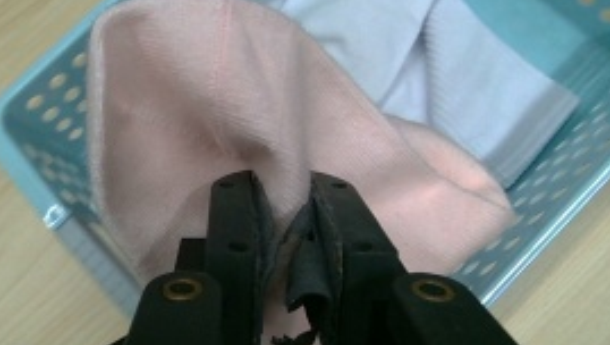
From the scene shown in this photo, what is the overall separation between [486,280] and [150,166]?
15.2 centimetres

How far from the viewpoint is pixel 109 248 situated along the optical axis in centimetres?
20.4

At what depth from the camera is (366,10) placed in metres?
0.278

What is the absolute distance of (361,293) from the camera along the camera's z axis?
0.258 ft

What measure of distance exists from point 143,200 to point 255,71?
0.042 metres

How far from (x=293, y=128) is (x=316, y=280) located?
3.6 centimetres

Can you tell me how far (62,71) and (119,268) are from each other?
10.1 centimetres

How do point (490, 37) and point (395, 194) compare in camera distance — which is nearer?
point (395, 194)

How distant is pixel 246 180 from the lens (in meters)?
0.108

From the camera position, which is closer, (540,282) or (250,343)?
(250,343)

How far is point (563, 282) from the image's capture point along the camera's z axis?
0.289m

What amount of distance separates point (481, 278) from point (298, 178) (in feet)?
0.453

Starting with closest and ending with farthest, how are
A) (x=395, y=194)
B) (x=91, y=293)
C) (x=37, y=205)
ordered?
(x=395, y=194), (x=37, y=205), (x=91, y=293)

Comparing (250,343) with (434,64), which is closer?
(250,343)

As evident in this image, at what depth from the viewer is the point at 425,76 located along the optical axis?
0.296 m

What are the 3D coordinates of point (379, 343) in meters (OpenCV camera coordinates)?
(0.012, 0.027, 0.080)

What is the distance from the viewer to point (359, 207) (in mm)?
95

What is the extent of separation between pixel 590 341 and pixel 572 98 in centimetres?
13.2

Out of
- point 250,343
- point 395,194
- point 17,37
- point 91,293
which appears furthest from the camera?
point 17,37

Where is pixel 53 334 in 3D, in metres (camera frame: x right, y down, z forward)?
(-0.146, 0.094, 0.266)

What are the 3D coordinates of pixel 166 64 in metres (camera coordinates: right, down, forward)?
(-0.029, -0.022, 0.099)

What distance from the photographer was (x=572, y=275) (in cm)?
29.0

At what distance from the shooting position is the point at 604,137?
238 mm
